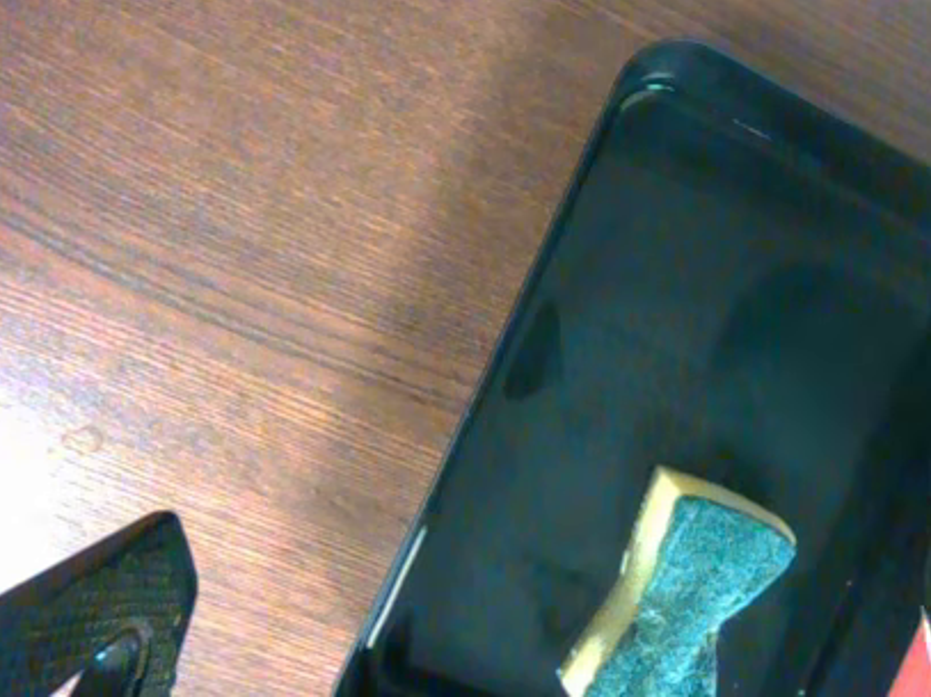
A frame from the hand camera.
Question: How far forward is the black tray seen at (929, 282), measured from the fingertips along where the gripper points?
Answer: roughly 0.205 m

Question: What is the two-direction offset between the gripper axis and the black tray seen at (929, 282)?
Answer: right 0.152 m; down 0.060 m

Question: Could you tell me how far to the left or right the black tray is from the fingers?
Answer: right 0.152 m

